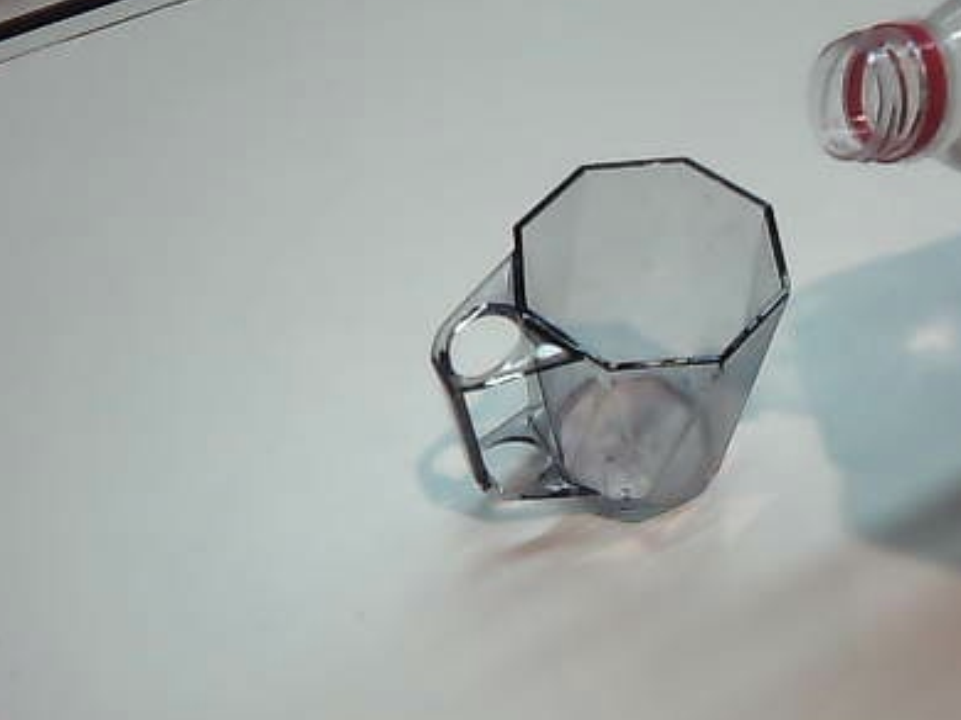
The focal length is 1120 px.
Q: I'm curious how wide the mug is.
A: 8.7 cm
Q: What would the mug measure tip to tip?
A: 12.5 cm
